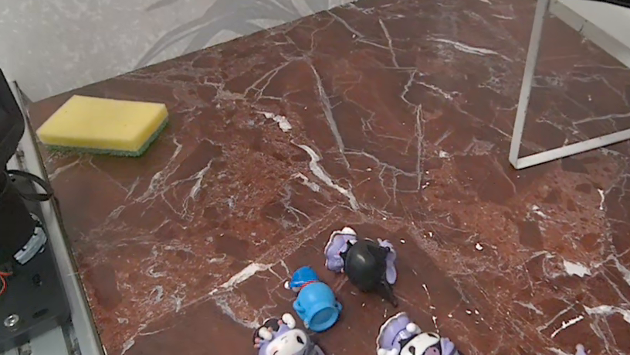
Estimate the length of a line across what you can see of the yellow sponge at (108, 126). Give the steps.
True size ≈ 12.6 cm
Edge pixels: (47, 120), (160, 131)
Apparent size = √((160 − 47)² + (131 − 120)²) = 114 px
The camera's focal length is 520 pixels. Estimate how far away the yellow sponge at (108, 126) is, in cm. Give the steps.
Depth = focal length × true size ÷ apparent size = 520 × 12.6 ÷ 114 = 57.5 cm
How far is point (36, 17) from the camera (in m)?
0.657
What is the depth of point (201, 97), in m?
0.635
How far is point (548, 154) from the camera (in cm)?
52.7
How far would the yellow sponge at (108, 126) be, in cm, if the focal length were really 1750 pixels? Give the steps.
Depth = focal length × true size ÷ apparent size = 1750 × 12.6 ÷ 114 = 193.4 cm
